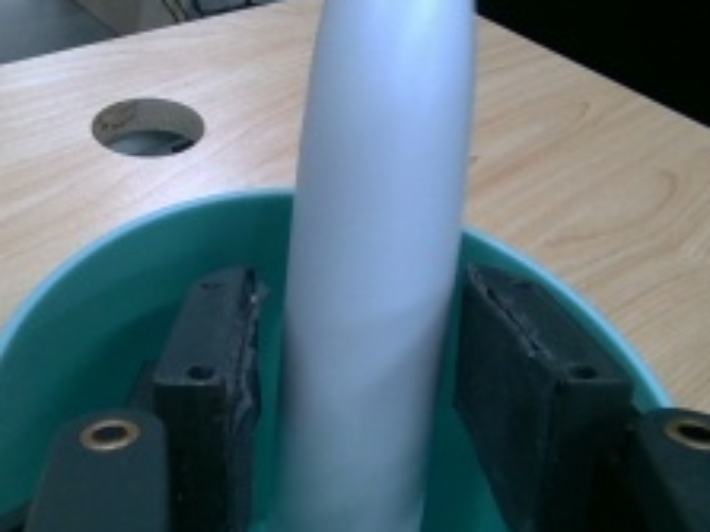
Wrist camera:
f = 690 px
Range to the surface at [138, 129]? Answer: I'd estimate 299 mm.
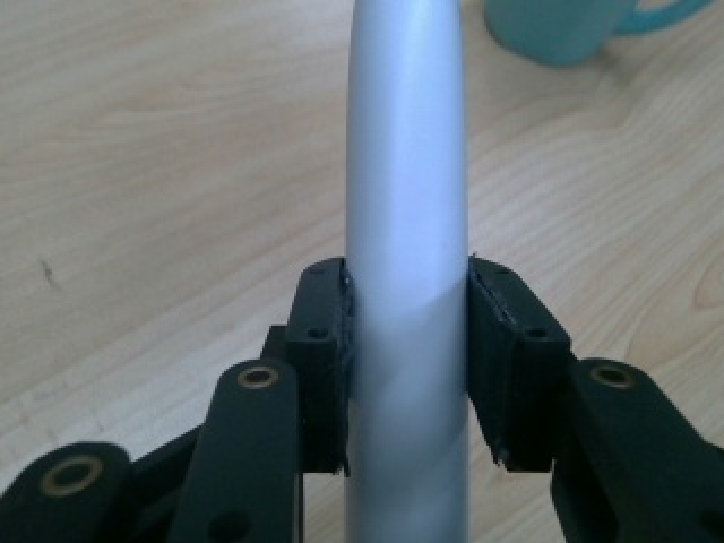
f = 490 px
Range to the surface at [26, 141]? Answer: I'd estimate 226 mm.
